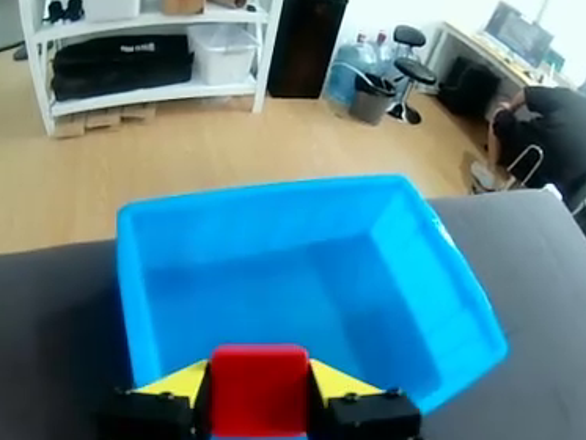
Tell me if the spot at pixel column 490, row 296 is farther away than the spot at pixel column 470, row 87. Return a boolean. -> False
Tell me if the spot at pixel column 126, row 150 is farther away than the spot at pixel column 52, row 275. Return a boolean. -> True
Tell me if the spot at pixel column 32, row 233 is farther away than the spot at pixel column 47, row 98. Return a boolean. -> False
